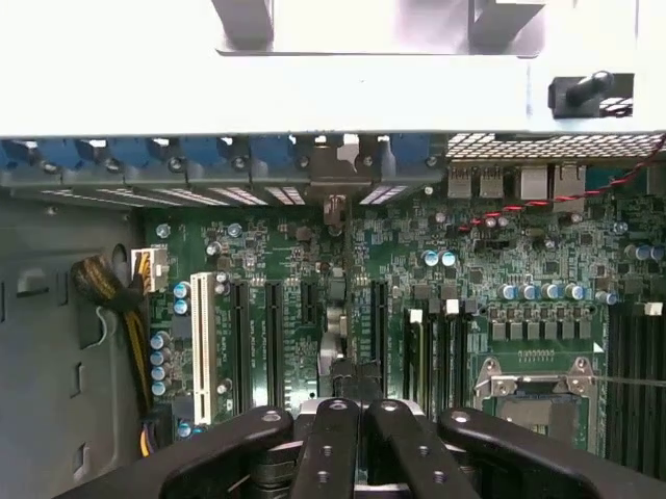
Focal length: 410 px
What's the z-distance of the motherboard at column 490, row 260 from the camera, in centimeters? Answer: 24.3 centimeters
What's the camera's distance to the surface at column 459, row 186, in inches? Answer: 8.9 inches
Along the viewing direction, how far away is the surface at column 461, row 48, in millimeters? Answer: 254 millimeters
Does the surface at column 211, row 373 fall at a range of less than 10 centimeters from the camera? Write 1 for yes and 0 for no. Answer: 0
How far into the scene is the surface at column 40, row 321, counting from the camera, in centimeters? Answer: 16.0 centimeters
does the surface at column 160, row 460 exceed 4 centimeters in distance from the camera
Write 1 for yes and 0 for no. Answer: 1
